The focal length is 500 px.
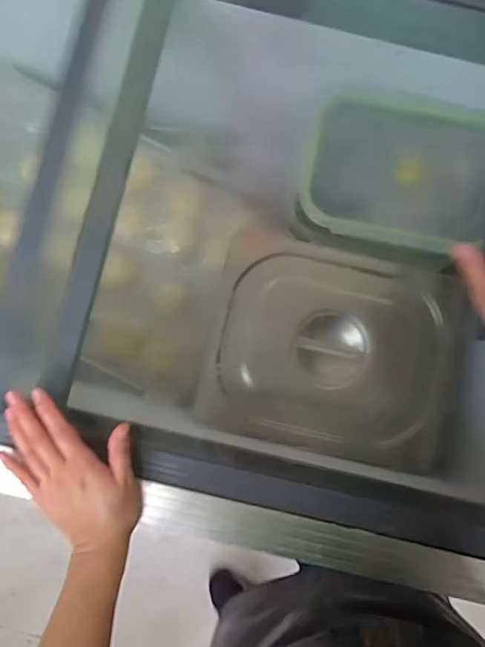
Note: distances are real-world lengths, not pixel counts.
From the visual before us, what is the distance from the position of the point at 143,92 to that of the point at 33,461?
1.338 feet

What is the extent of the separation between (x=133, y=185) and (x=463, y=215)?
1.784ft

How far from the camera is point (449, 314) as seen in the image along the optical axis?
0.67 metres

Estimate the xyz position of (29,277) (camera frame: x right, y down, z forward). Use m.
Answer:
(-0.228, -0.049, 0.535)

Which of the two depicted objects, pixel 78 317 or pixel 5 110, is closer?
pixel 78 317

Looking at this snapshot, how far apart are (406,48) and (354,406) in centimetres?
49.6

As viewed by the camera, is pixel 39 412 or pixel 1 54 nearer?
pixel 39 412

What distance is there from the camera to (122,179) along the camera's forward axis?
554 millimetres

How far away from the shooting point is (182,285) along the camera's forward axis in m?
0.91

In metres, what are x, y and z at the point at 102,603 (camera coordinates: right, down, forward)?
(-0.121, 0.243, 0.434)

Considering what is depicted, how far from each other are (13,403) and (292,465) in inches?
11.55

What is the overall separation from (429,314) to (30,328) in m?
0.51

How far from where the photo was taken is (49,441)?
467mm

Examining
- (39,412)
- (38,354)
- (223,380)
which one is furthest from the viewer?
(223,380)

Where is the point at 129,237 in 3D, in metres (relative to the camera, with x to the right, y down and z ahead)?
(-0.203, -0.154, 0.900)

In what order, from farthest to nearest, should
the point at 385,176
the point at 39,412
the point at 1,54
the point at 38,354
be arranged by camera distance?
the point at 1,54, the point at 385,176, the point at 38,354, the point at 39,412

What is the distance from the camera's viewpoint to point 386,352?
0.72 meters

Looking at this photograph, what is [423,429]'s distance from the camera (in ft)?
2.25

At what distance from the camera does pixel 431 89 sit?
0.67m

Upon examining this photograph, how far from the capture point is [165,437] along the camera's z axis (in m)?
0.55

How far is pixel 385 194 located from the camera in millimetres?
741

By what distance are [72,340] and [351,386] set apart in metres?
0.40

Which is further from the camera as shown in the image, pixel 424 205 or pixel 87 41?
pixel 424 205
